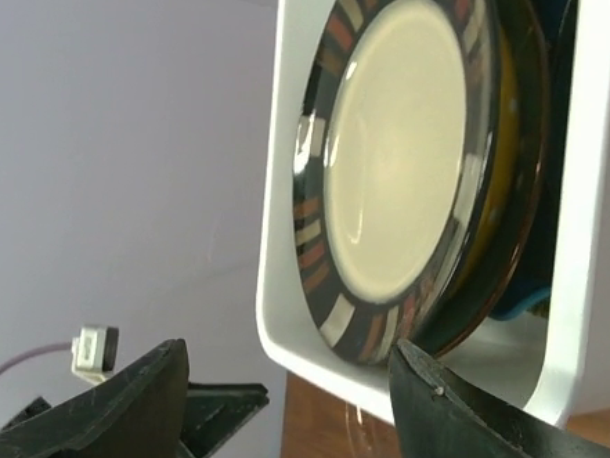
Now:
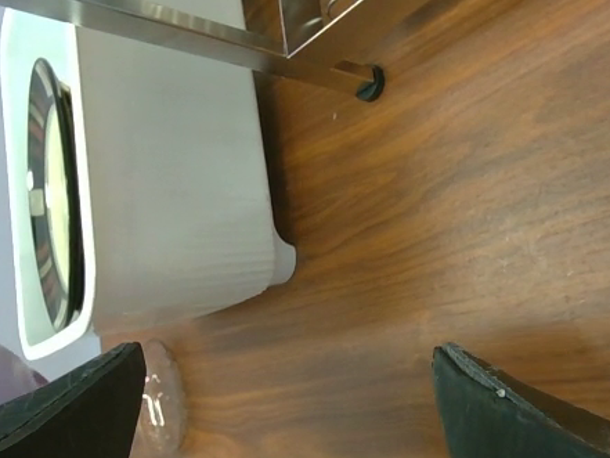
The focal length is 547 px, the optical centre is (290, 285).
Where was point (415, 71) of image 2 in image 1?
out of view
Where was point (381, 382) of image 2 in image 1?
out of view
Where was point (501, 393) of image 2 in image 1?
on the gripper
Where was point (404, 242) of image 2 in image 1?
out of view
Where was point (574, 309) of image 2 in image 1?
out of view
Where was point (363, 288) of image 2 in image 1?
out of view
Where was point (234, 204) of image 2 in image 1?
out of view
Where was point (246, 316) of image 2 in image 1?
hidden
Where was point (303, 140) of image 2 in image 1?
out of view
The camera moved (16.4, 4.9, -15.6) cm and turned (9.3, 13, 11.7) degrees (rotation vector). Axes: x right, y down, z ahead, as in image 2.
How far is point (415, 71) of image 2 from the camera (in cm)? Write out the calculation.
Same point in image 1: out of view, so can't triangulate
Depth by eye ≈ 32.6 cm
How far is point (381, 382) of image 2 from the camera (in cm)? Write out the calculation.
Same point in image 1: out of view, so can't triangulate
Depth by eye ≈ 36.3 cm
